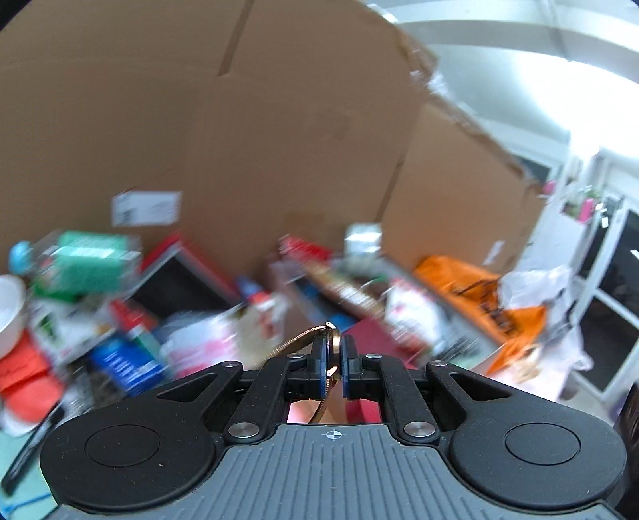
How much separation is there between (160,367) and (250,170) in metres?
0.265

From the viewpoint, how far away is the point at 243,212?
0.389 meters

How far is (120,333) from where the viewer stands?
0.952ft

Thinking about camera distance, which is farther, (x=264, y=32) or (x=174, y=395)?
(x=264, y=32)

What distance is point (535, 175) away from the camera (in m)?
2.295

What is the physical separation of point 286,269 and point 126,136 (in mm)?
293

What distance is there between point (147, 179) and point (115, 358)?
209 millimetres

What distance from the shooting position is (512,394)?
0.220 ft

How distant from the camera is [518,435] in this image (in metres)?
0.050

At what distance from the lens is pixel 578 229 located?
1296 mm

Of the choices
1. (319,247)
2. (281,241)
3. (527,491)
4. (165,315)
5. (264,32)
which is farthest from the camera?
(319,247)

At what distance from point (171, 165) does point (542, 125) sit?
2.934m

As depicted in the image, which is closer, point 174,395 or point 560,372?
point 174,395

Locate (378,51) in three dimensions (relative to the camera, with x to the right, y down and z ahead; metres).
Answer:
(0.071, -0.323, 0.350)

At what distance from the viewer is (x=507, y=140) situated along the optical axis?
245.5cm

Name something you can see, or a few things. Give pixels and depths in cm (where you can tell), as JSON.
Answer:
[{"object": "gold wristwatch", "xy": [334, 348]}, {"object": "orange bag", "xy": [479, 292], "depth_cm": 74.8}]

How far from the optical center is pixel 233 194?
367 mm

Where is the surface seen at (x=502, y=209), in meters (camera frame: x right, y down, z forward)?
(0.540, -0.193, 0.811)
